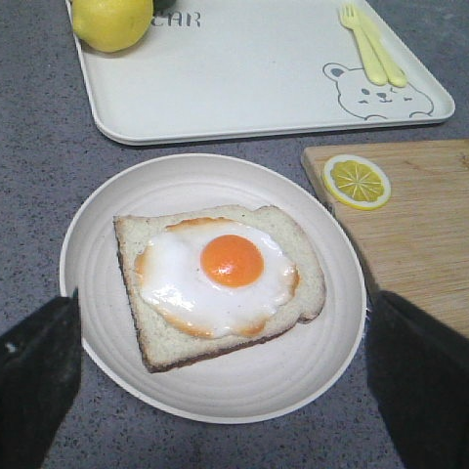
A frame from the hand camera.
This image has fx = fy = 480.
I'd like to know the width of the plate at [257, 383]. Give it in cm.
19.5 cm
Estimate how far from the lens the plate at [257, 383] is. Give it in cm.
29.3 cm
